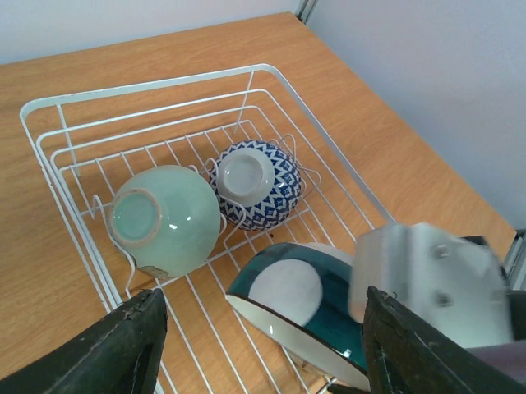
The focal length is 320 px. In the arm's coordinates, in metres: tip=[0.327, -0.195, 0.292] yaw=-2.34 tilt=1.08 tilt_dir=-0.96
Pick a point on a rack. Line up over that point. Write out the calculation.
Rack: at (90, 170)
Going straight down, the gripper lands at: (166, 378)
Error right in the image ≈ -0.133 m
Error up in the image ≈ 0.219 m
Image right, in the arm's axes = (cos(yaw), sin(yaw)) = (cos(-2.34), sin(-2.34)) = (-0.696, -0.718)
Image up, in the arm's axes = (-sin(yaw), cos(yaw)) = (0.718, -0.696)
Move = error right × image right + error up × image up = -0.133 × (-0.696, -0.718) + 0.219 × (0.718, -0.696) = (0.250, -0.057) m
New position = tip + move = (0.327, -0.195) + (0.250, -0.057) = (0.577, -0.252) m
Length of the move = √(0.250² + (-0.057)²) = 0.256 m
Lined up already (within 0.02 m)? 0.256 ≥ 0.02, so no
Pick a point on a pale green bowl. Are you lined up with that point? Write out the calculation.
Pale green bowl: at (163, 213)
Going straight down, the gripper lands at: (166, 378)
Error right in the image ≈ -0.036 m
Error up in the image ≈ 0.119 m
Image right, in the arm's axes = (cos(yaw), sin(yaw)) = (cos(-2.34), sin(-2.34)) = (-0.696, -0.718)
Image up, in the arm's axes = (-sin(yaw), cos(yaw)) = (0.718, -0.696)
Move = error right × image right + error up × image up = -0.036 × (-0.696, -0.718) + 0.119 × (0.718, -0.696) = (0.110, -0.057) m
New position = tip + move = (0.327, -0.195) + (0.110, -0.057) = (0.437, -0.252) m
Length of the move = √(0.110² + (-0.057)²) = 0.124 m
Lined up (within 0.02 m)? 0.124 ≥ 0.02, so no
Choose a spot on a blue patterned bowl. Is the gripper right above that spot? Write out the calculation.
Blue patterned bowl: at (258, 176)
Going straight down, the gripper lands at: (166, 378)
Error right in the image ≈ 0.055 m
Error up in the image ≈ 0.189 m
Image right, in the arm's axes = (cos(yaw), sin(yaw)) = (cos(-2.34), sin(-2.34)) = (-0.696, -0.718)
Image up, in the arm's axes = (-sin(yaw), cos(yaw)) = (0.718, -0.696)
Move = error right × image right + error up × image up = 0.055 × (-0.696, -0.718) + 0.189 × (0.718, -0.696) = (0.097, -0.171) m
New position = tip + move = (0.327, -0.195) + (0.097, -0.171) = (0.424, -0.366) m
Length of the move = √(0.097² + (-0.171)²) = 0.197 m
Lined up (within 0.02 m)? 0.197 ≥ 0.02, so no
